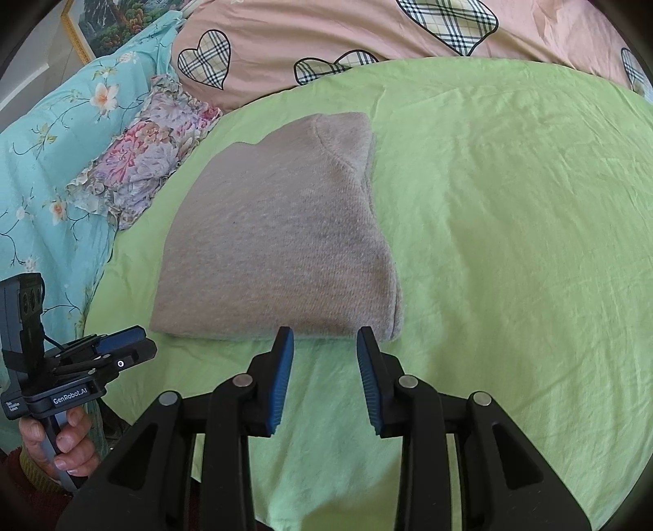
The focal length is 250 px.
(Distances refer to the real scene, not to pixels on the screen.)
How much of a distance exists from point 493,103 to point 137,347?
49.9cm

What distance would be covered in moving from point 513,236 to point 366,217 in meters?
0.118

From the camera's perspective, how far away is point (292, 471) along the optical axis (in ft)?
0.403

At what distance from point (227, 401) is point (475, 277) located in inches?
6.67

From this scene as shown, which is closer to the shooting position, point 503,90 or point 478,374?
point 478,374

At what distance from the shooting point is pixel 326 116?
26.6cm

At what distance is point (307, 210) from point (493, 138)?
0.809ft

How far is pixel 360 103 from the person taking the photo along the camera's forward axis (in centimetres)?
34.8

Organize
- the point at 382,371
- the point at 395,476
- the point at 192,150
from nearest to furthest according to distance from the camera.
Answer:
the point at 382,371 → the point at 395,476 → the point at 192,150

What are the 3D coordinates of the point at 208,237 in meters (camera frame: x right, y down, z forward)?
(-0.102, -0.028, 0.202)

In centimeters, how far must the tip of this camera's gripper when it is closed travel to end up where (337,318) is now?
1.5

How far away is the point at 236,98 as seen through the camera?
1.710 ft

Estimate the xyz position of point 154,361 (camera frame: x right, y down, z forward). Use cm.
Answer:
(-17.5, 9.4, 20.3)

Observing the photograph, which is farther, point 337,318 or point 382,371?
point 337,318

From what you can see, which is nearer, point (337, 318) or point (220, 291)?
point (337, 318)

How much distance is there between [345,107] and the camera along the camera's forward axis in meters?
0.354

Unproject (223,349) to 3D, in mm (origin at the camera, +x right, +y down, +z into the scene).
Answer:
(-83, 65, 188)

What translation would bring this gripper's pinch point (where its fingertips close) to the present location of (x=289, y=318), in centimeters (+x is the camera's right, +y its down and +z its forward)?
(-2.2, -0.7, 1.8)

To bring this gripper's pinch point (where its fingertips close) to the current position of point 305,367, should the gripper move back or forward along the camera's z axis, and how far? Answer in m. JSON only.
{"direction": "forward", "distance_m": 0.032}

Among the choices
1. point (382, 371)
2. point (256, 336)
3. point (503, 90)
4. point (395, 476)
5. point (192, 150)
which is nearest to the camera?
point (382, 371)

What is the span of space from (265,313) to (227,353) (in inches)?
2.56

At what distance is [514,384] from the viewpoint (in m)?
0.105

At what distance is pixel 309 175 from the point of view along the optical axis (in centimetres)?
19.2

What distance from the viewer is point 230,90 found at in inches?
19.64

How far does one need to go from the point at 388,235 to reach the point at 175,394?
7.50 inches

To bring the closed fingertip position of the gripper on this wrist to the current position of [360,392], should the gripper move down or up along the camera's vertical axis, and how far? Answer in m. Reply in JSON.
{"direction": "down", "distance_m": 0.040}

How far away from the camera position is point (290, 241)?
0.583ft
